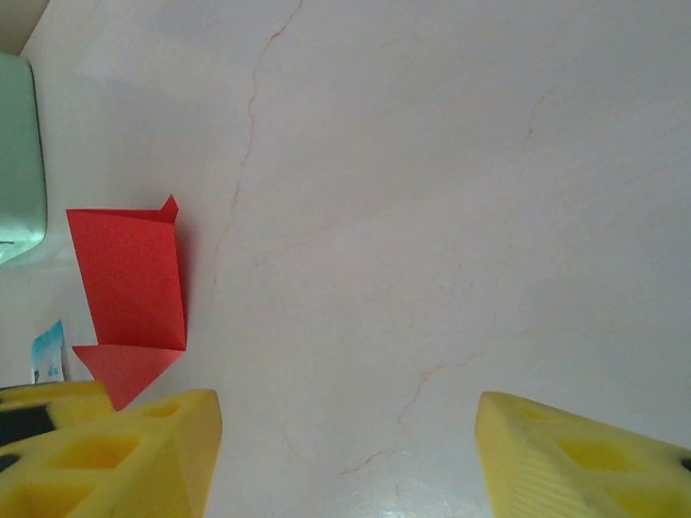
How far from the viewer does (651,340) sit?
0.494 feet

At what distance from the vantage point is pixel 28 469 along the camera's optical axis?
0.198 feet

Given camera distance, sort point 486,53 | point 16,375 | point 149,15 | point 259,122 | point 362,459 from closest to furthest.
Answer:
point 486,53 → point 362,459 → point 259,122 → point 149,15 → point 16,375

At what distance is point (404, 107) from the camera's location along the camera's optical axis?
205 millimetres

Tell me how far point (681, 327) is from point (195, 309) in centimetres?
27.9

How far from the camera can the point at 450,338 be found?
19.6cm

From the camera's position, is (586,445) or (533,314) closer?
(586,445)

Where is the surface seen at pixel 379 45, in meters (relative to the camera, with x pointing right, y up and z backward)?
(0.017, 0.106, -0.212)

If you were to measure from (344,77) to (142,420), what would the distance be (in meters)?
0.197

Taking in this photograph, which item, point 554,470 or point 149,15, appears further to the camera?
point 149,15

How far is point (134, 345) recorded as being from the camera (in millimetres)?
325

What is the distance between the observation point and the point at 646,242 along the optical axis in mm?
150

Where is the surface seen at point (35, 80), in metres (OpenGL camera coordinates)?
(-0.356, 0.205, -0.485)

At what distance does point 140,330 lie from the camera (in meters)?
0.321

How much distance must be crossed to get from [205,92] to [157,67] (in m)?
0.070

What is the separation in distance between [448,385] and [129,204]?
12.01 inches

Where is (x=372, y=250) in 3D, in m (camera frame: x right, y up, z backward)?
(0.014, 0.004, -0.219)

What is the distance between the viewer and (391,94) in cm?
20.9

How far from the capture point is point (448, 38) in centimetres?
19.1

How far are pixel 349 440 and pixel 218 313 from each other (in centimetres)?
12.6

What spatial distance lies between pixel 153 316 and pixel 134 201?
10.7 cm

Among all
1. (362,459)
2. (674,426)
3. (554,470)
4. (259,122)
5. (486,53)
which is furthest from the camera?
(259,122)
